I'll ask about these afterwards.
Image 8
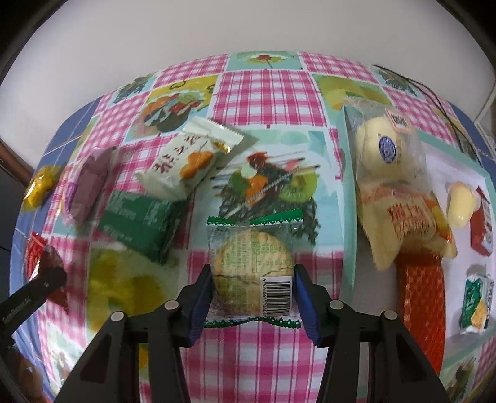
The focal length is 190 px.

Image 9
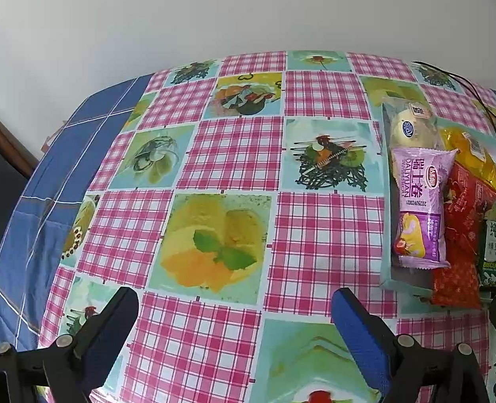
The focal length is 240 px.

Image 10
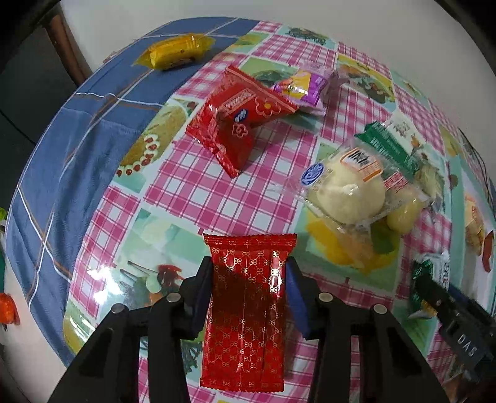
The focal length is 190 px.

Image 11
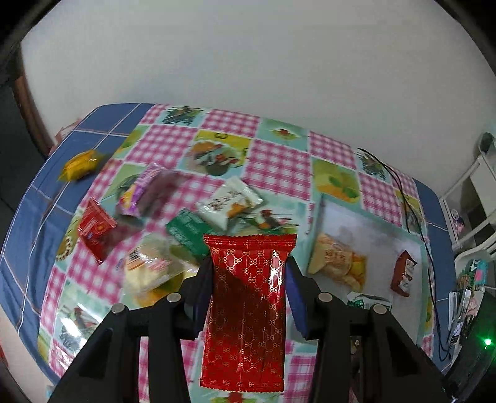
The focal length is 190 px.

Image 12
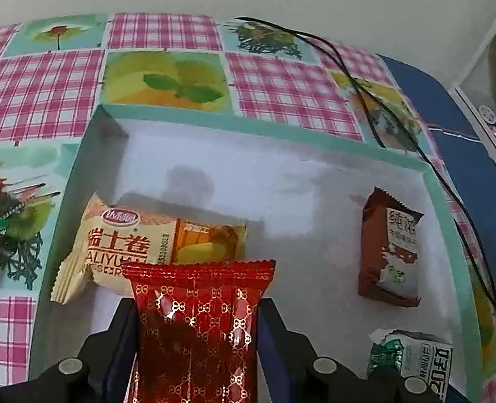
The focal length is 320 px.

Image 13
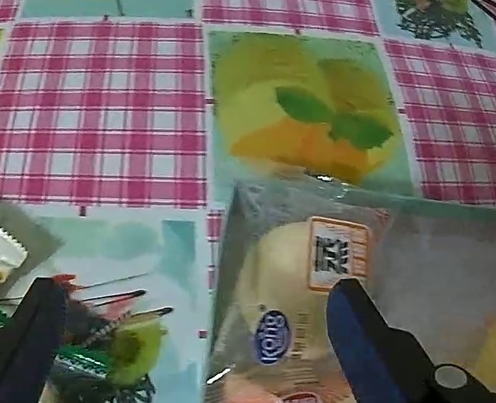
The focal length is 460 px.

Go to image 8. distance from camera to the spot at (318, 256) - 129 mm
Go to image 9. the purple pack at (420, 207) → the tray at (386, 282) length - 65 mm
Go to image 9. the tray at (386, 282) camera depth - 165 mm
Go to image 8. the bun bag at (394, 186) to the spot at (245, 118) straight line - 153 mm
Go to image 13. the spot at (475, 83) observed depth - 296 mm
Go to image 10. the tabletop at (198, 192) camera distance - 149 mm
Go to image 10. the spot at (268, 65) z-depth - 203 mm
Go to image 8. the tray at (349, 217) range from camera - 121 mm
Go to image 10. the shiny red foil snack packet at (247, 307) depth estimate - 105 mm
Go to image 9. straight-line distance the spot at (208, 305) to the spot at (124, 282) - 104 mm
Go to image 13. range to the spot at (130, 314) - 203 mm
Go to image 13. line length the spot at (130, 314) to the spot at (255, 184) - 83 mm
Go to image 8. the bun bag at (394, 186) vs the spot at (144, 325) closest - the spot at (144, 325)
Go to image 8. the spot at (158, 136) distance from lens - 186 mm
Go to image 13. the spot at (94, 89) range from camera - 242 mm
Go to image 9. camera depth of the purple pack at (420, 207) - 155 mm
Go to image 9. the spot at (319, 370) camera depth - 156 mm
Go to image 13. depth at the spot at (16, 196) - 213 mm
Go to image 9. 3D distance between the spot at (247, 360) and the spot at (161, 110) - 397 mm
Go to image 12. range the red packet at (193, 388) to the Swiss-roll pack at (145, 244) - 72 mm
